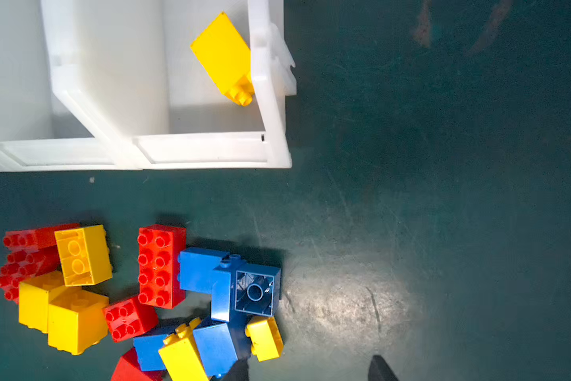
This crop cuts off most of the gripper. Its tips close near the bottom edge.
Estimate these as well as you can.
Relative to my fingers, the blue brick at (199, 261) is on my left.
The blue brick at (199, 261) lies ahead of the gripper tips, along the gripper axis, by 12.9 centimetres.
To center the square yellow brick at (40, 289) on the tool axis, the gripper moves 23.3 centimetres to the left and 7.1 centimetres down.
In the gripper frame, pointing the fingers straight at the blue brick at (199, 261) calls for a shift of 8.5 centimetres to the left and 4.2 centimetres down.
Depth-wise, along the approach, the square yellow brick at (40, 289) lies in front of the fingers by 13.0 centimetres.
